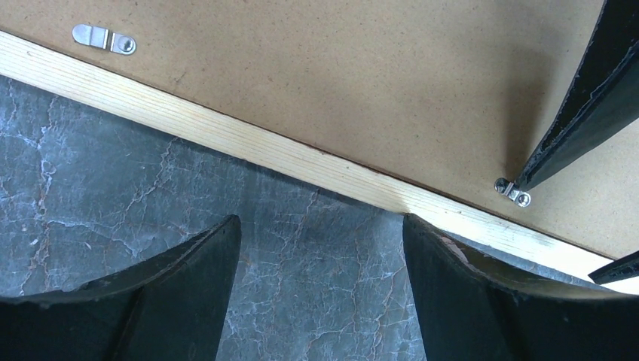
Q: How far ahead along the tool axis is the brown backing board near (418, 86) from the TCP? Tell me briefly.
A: It's 4.9 cm.
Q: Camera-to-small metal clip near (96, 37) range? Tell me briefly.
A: The depth is 12.7 cm.
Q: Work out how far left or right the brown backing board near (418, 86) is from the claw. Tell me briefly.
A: Should be 4.6 cm to the right.
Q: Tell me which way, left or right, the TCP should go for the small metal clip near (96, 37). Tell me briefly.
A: I'd say left.
